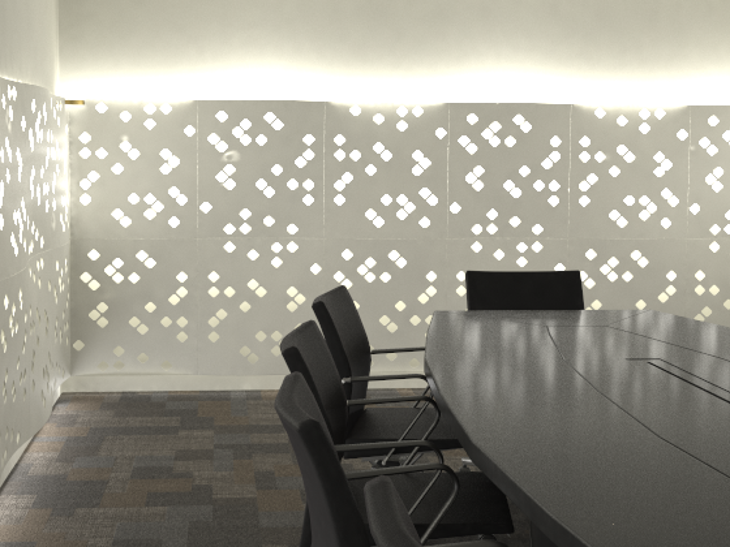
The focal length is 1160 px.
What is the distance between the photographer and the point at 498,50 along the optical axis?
5651mm

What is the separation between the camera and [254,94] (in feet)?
18.1

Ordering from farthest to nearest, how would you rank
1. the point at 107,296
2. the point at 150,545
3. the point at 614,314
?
the point at 107,296, the point at 614,314, the point at 150,545

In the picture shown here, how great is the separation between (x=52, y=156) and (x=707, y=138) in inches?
122

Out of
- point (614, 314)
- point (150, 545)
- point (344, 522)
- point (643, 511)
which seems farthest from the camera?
point (614, 314)

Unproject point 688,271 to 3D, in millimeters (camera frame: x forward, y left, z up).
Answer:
(5741, -1589, 12)

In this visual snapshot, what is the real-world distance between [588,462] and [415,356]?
367 centimetres

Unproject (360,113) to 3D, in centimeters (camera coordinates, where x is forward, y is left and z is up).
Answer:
(547, 2, 76)

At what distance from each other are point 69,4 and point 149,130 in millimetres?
715

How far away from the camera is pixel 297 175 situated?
545cm

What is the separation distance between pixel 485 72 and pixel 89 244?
208cm

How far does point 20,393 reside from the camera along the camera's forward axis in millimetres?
4072

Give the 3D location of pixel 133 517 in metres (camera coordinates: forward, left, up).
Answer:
(3.70, 0.74, -0.78)

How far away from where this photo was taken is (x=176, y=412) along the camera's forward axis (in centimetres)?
518

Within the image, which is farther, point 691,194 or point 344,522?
point 691,194

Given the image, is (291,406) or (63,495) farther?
(63,495)

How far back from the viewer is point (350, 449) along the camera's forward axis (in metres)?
2.44

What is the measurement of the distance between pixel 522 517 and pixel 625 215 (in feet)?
7.54

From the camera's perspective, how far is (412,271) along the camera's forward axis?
556 cm

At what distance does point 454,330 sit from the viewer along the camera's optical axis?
338cm

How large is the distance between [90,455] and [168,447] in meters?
0.31

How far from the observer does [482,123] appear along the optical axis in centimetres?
552

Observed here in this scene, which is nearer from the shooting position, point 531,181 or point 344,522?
point 344,522
